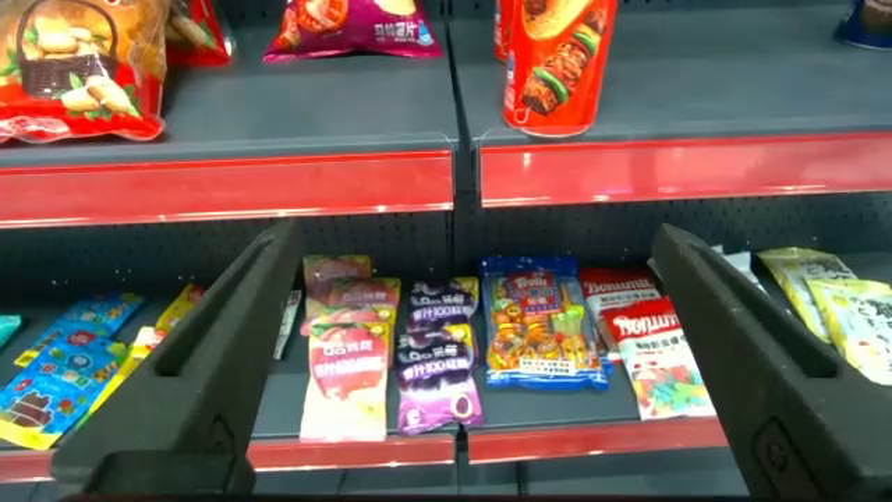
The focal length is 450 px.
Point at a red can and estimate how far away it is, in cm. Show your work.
Pixel: (562, 28)
Edges: (508, 60), (604, 71)
Size in the image = √((604 - 508)² + (71 - 60)²) = 97 px
True size ≈ 6.0 cm
Depth = focal length × true size / size in the image = 450 × 6.0 / 97 = 27.8 cm
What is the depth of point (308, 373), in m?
0.65
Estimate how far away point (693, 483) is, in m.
0.93
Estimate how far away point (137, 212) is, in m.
0.31
